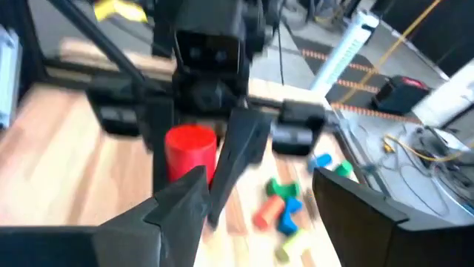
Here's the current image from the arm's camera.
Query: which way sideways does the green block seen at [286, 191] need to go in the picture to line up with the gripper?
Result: Left
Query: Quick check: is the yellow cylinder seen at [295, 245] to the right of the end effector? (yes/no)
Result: Yes
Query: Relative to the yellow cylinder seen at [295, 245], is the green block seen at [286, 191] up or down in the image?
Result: Up
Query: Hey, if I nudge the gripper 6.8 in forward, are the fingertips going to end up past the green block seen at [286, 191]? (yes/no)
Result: No
